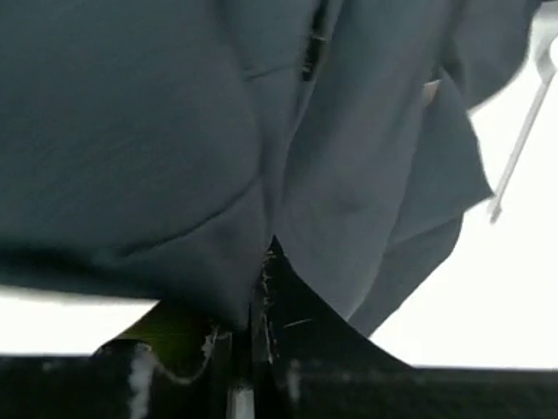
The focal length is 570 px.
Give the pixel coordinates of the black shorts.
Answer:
[65,64]

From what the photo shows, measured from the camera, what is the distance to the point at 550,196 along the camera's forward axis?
0.525 m

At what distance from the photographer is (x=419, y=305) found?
486 millimetres

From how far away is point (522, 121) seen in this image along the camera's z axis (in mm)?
558

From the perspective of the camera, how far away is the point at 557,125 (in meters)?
0.552

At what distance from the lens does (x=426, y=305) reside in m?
0.485

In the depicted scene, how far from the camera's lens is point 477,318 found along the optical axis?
47.5 centimetres
